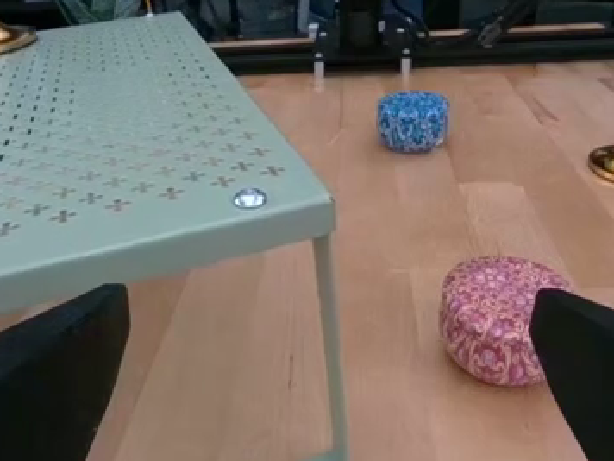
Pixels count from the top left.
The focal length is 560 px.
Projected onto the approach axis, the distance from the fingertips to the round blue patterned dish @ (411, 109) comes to 39.3 centimeters.
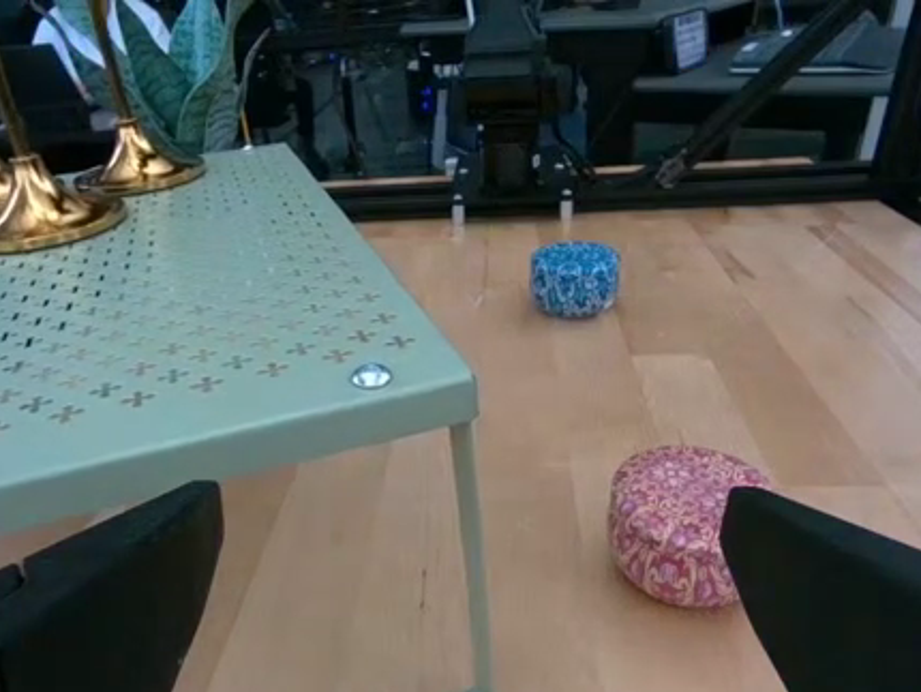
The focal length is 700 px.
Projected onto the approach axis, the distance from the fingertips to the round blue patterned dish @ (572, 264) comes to 39.3 centimeters.
